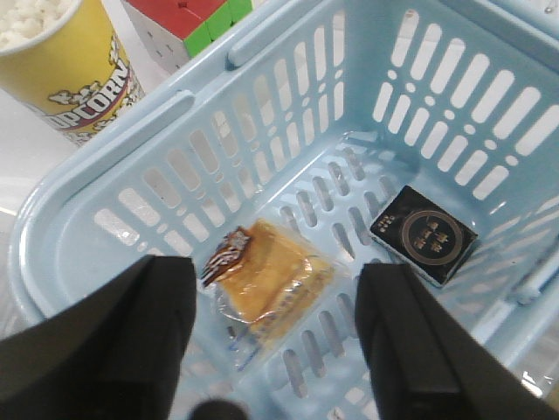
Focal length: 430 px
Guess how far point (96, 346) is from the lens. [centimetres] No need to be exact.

8

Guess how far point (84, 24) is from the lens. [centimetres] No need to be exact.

31

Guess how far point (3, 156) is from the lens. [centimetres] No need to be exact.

47

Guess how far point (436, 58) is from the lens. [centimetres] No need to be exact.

31

